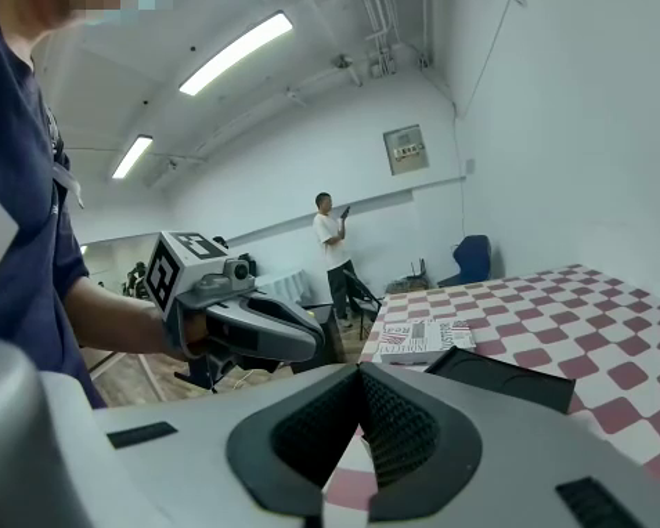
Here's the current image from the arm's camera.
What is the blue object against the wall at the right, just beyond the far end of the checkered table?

It looks like a blue chair.

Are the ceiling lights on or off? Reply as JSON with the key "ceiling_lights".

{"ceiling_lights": "on"}

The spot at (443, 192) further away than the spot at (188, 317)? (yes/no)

yes

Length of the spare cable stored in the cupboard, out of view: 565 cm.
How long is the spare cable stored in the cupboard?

565 cm

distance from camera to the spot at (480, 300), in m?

0.66

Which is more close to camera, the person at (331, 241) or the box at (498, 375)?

box

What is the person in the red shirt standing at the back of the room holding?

The person standing at the back is wearing a white shirt, not a red one, and is holding up a dark handheld object.

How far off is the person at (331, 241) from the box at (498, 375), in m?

2.15

